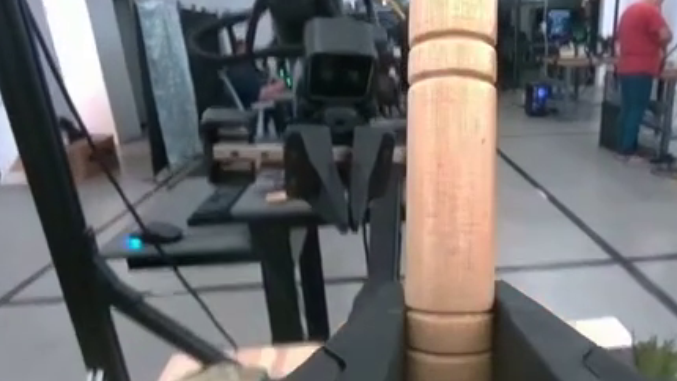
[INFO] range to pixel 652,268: 273 cm.
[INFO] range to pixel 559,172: 461 cm.
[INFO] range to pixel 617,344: 74 cm.
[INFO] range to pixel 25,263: 368 cm.
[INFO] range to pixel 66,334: 268 cm.
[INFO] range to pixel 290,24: 40 cm.
